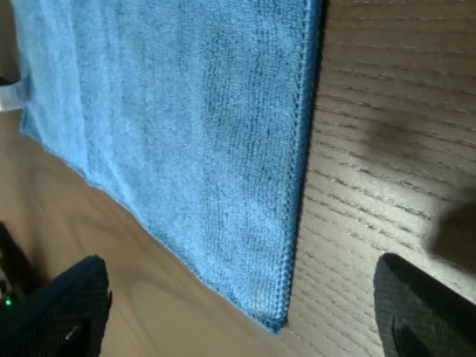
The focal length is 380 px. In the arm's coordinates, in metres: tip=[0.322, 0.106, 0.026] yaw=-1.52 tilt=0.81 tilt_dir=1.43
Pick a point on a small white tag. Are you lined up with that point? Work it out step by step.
Small white tag: pixel (12, 95)
Spot straight below the gripper: (326, 229)
Error right in the picture: about -0.298 m
Error up in the picture: about 0.009 m
Picture right, in the arm's axes = (cos(yaw), sin(yaw)) = (cos(-1.52), sin(-1.52)) = (0.051, -0.999)
Picture up, in the arm's axes = (-sin(yaw), cos(yaw)) = (0.999, 0.051)
Move = error right * picture right + error up * picture up = -0.298 * (0.051, -0.999) + 0.009 * (0.999, 0.051) = (-0.006, 0.298) m
Target = tip + move = (0.322, 0.106) + (-0.006, 0.298) = (0.316, 0.404) m
Length of the move = sqrt((-0.006)^2 + 0.298^2) = 0.298 m
Lined up (within 0.02 m)? 0.298 >= 0.02, so no
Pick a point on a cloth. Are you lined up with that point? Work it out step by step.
Cloth: pixel (167, 22)
Spot straight below the gripper: (326, 229)
Error right in the picture: about -0.083 m
Error up in the picture: about 0.064 m
Picture right, in the arm's axes = (cos(yaw), sin(yaw)) = (cos(-1.52), sin(-1.52)) = (0.051, -0.999)
Picture up, in the arm's axes = (-sin(yaw), cos(yaw)) = (0.999, 0.051)
Move = error right * picture right + error up * picture up = -0.083 * (0.051, -0.999) + 0.064 * (0.999, 0.051) = (0.060, 0.086) m
Target = tip + move = (0.322, 0.106) + (0.060, 0.086) = (0.382, 0.192) m
Length of the move = sqrt(0.060^2 + 0.086^2) = 0.105 m
Lined up (within 0.02 m)? 0.105 >= 0.02, so no
